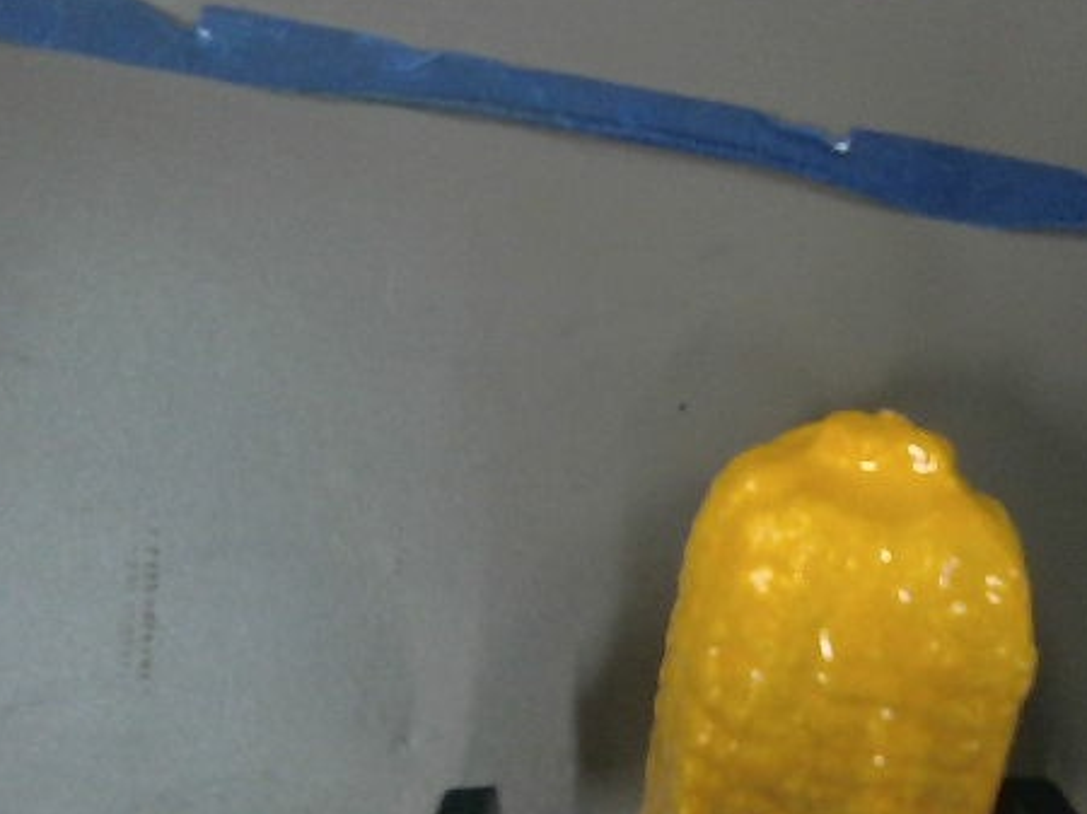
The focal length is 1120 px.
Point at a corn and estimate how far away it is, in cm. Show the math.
Pixel: (846, 665)
Opposite edges: (658, 695), (1005, 753)
Size in pixels = √((1005 - 658)² + (753 - 695)²) = 352 px
Real size ≈ 4.1 cm
Depth = focal length · real size / size in pixels = 1120 · 4.1 / 352 = 13.0 cm
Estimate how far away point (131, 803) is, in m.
0.167
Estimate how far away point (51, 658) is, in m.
0.164
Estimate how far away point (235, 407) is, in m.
0.158
